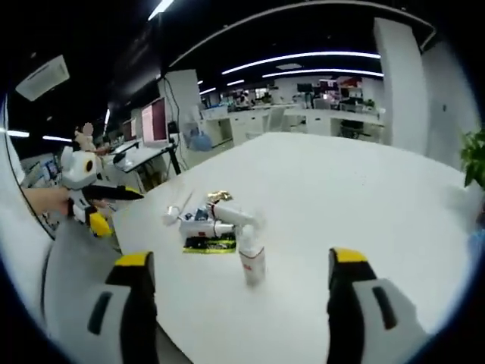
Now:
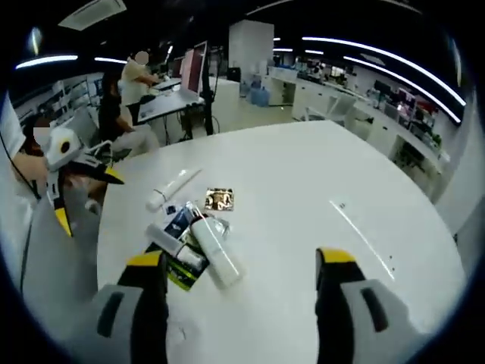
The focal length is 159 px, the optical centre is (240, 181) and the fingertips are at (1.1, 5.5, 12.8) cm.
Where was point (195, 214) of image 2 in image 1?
[211, 204]
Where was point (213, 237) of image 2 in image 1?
[236, 213]
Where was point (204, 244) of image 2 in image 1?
[231, 220]
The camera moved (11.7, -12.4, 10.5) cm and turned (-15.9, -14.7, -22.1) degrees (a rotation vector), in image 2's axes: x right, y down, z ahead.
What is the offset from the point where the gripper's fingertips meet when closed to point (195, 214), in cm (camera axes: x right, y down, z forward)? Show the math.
Match in image 1: (211, 204)
Lens distortion: small
Corrected for the turn = (211, 204) rotated by (15.9, 14.7, 22.1) degrees = (253, 156)
Parallax in x = 253 - 195 = 58 px
Pixels from centre = 253 - 240 = 13 px
Depth = (focal length × move right - pixels from centre × move ahead) / parallax = (159 × 11.7 - 13 × 10.5) / 58 = (1860.3 - 136.5) / 58 = 1723.8 / 58 = 29.7 cm
Right of the camera ≈ -8.8 cm
Down from the camera ≈ 6.4 cm
From the fingertips = (right, down, depth) - fingertips = (-8.8, 6.4, 29.7) - (1.1, 5.5, 12.8) = (-9.9, 0.9, 16.9) cm
Would closing now pinch that exact spot? no
